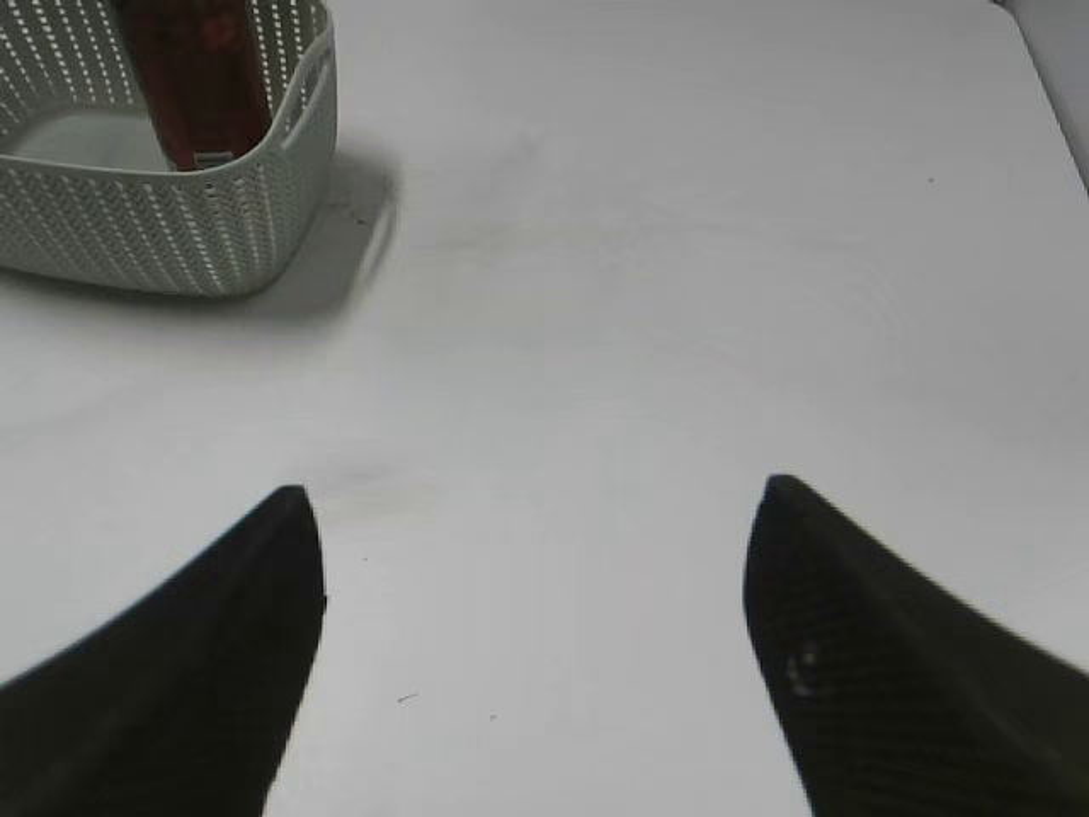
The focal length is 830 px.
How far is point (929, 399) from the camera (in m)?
0.391
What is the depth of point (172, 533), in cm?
33.9
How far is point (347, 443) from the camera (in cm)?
36.6
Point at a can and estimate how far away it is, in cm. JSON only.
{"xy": [199, 77], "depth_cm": 35.7}
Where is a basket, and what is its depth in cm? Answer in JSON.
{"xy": [189, 220], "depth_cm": 34.7}
